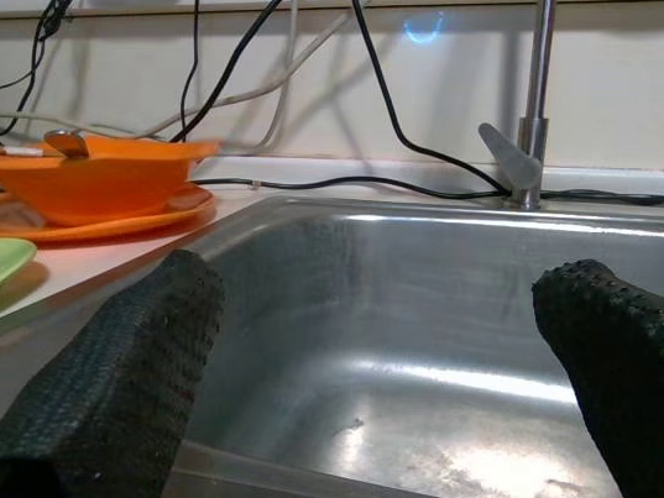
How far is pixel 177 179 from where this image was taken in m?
0.421

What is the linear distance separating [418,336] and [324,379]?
0.104 m

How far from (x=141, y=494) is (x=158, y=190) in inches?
14.74

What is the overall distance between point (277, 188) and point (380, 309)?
0.198 m

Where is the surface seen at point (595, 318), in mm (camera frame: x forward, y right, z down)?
(82, 44, 12)

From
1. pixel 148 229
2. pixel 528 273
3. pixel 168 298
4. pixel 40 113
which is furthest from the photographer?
pixel 40 113

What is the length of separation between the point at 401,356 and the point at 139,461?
465 mm

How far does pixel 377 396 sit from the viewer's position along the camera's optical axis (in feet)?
1.629

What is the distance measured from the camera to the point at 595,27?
482mm

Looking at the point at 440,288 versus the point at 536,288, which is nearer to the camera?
the point at 536,288

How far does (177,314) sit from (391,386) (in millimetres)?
451

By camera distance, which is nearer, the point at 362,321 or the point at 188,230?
the point at 188,230

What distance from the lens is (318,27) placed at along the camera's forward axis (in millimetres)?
551

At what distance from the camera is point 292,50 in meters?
0.560

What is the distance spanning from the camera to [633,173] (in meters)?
0.512

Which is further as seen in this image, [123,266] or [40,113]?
[40,113]

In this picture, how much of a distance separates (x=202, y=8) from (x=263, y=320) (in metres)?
0.366

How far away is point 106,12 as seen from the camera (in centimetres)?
60.9

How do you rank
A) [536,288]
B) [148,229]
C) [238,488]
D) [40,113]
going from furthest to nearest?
[40,113]
[148,229]
[238,488]
[536,288]

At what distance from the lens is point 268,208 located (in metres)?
0.504

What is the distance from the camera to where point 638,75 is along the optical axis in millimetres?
486

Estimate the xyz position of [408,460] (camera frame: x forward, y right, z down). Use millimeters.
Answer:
(426, 66, 180)

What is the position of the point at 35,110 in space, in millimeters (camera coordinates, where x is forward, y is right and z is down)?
(693, -402, -188)
